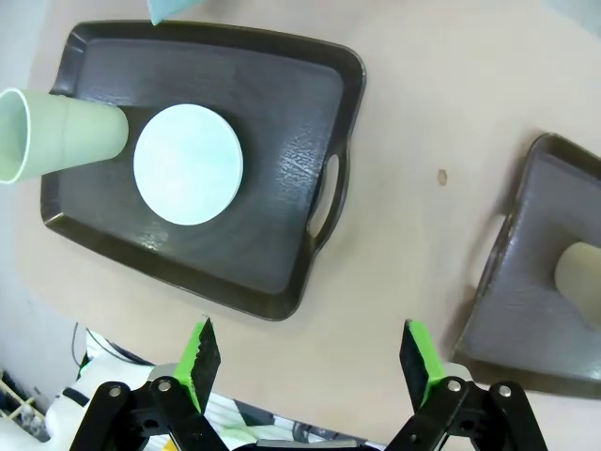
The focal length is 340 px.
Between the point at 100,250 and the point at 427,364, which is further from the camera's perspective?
the point at 100,250

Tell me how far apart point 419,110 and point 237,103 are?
18.3 cm

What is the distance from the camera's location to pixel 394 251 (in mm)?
344

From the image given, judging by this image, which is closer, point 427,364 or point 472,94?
point 427,364

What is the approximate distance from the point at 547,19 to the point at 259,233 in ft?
1.331

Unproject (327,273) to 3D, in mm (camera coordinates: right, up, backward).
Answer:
(27, -44, -362)

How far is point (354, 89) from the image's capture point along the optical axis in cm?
29.5

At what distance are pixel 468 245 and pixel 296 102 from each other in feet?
0.749

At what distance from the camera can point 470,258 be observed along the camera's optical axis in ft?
1.087

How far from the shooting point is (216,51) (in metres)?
0.321

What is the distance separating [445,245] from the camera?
1.093 feet

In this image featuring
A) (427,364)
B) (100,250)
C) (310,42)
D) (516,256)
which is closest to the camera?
(427,364)

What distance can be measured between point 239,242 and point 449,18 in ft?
1.071

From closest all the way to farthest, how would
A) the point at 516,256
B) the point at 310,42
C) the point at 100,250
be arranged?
the point at 310,42 → the point at 516,256 → the point at 100,250

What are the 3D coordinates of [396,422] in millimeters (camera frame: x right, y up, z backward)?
(127, -254, -397)

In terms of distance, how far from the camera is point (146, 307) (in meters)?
0.419

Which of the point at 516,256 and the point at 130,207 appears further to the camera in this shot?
the point at 130,207

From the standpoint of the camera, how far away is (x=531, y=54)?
0.871ft

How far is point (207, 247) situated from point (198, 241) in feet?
0.041

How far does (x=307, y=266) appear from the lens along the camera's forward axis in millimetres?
342

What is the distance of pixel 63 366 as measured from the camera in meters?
1.723

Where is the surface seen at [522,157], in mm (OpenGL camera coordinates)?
(227, 77, -296)

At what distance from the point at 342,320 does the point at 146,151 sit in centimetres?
27.4
